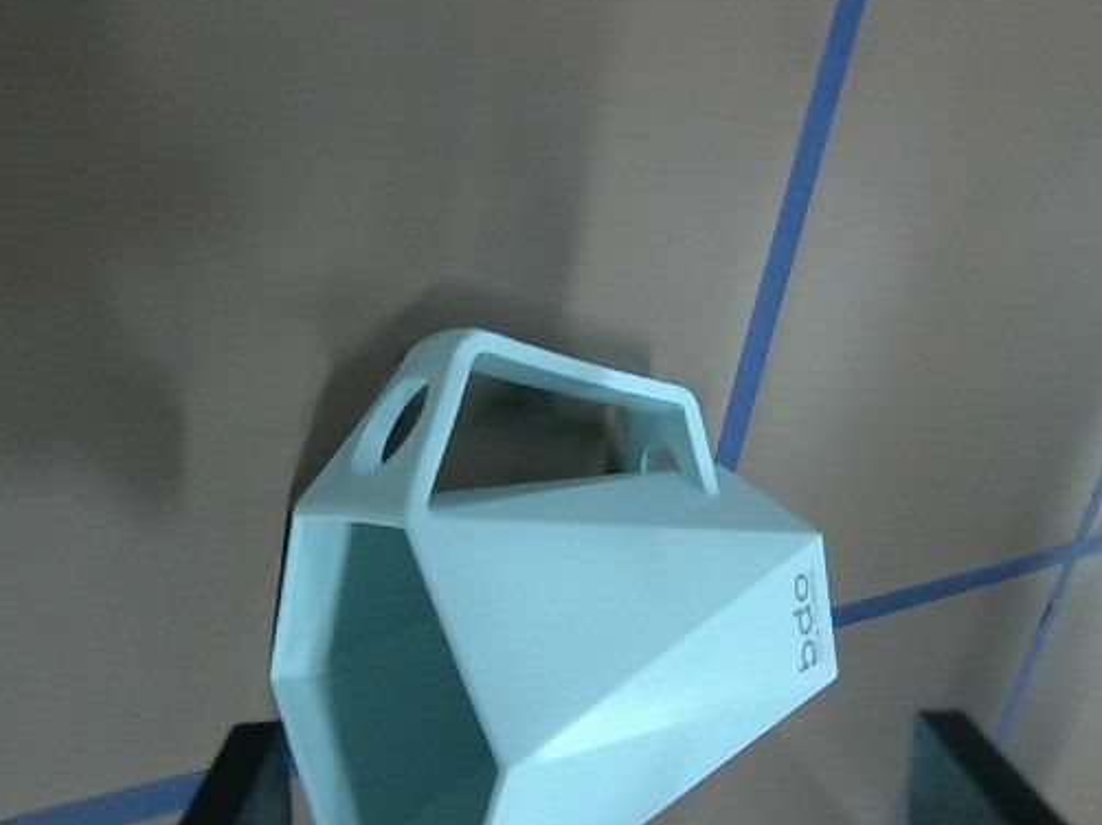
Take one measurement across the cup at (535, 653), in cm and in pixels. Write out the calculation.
Physical span ≈ 9.4 cm
Edges: (359, 424), (658, 814)
Span in the image = √((658 − 359)² + (814 − 424)²) = 491 px
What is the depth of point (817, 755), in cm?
38.1
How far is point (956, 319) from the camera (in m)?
0.323
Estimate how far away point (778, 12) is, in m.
0.234
